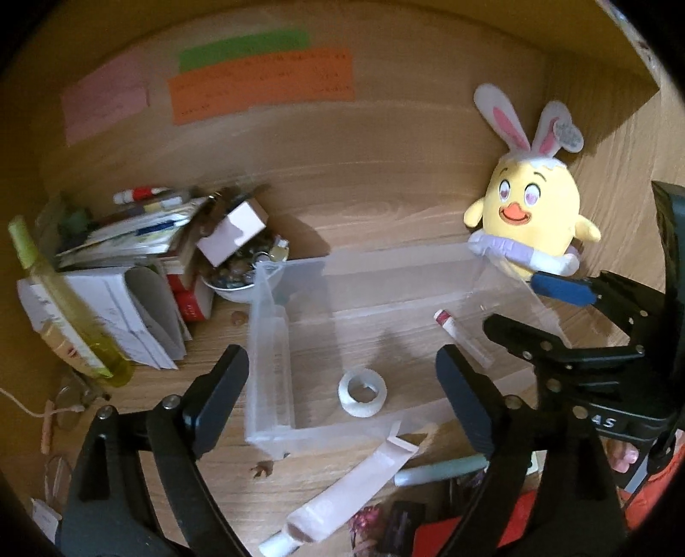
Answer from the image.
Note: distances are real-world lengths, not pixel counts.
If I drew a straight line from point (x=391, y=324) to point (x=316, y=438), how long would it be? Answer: about 17.1 cm
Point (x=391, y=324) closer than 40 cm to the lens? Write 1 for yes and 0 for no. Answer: 1
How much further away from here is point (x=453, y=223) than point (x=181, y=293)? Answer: about 15.6 cm
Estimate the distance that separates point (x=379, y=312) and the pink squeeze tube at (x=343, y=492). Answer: about 19.5 cm
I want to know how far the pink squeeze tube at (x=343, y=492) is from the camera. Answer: about 14.5 cm
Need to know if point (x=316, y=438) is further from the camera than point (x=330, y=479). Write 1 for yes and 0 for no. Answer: 0
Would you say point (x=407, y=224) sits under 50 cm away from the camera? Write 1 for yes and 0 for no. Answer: 1
